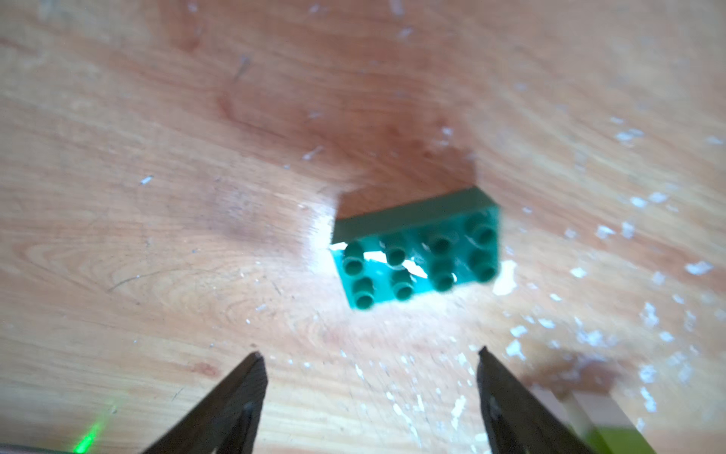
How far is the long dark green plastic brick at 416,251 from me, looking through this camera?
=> Roughly 9.6 centimeters from the viewpoint.
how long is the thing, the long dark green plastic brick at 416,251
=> About 6.0 centimeters.
